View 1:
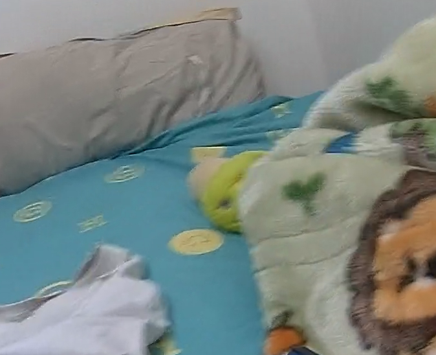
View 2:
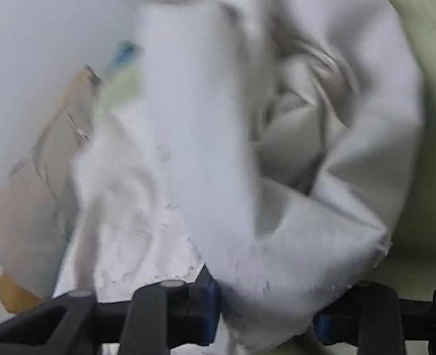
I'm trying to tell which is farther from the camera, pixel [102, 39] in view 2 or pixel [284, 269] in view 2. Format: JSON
{"estimate": "pixel [102, 39] in view 2"}
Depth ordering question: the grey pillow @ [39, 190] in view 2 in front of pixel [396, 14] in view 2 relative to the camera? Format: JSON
{"estimate": false}
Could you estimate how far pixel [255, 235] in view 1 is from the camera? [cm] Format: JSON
{"estimate_cm": 46.6}
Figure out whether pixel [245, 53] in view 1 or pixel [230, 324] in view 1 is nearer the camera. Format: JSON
{"estimate": "pixel [230, 324] in view 1"}
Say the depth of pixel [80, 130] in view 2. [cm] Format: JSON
{"estimate_cm": 121.3}
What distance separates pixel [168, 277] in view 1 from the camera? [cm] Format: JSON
{"estimate_cm": 58.1}
